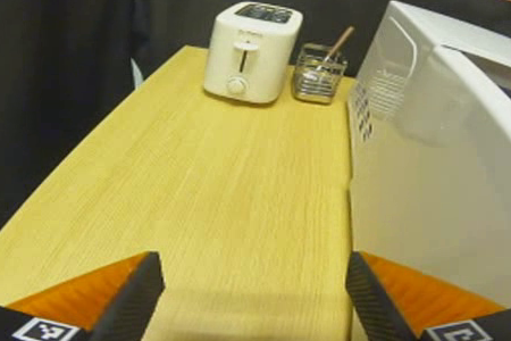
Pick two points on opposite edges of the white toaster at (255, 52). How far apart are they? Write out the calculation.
Real span ~ 12.2 cm
Edge pixels: (210, 41), (288, 60)
Span in pixels = sqrt((288 - 210)**2 + (60 - 41)**2) = 80 px
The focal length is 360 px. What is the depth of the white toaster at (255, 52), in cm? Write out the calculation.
Depth = focal length * real span / span in pixels = 360 * 12.2 / 80 = 54.9 cm
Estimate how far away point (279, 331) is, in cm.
26.1
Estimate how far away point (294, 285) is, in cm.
30.6
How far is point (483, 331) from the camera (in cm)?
6.8
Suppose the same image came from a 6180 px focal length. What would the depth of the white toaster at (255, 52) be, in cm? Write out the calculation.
Depth = focal length * real span / span in pixels = 6180 * 12.2 / 80 = 942.5 cm
